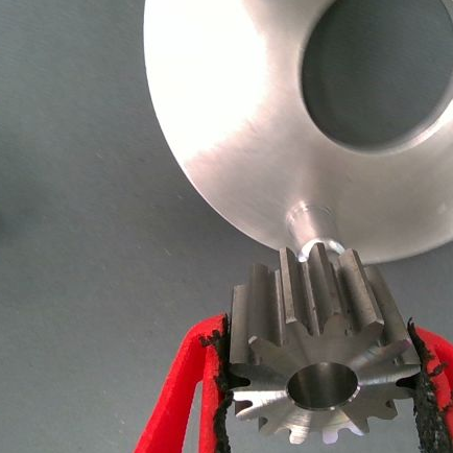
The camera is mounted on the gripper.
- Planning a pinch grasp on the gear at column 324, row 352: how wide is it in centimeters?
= 3.6
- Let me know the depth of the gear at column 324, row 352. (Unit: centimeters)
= 8.0
